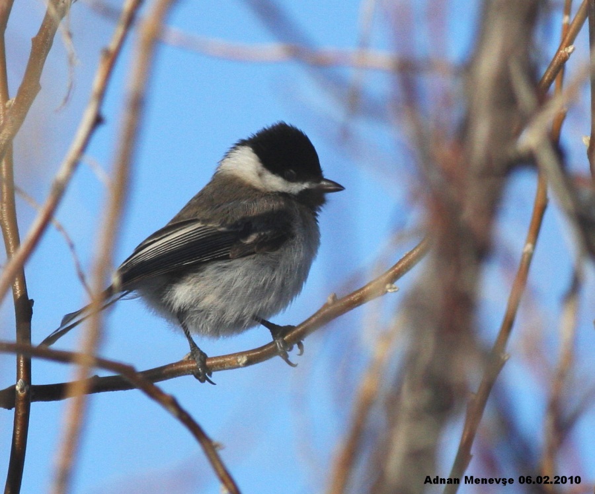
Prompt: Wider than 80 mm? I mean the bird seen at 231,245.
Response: No

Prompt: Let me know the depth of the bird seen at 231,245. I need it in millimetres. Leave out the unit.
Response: 375

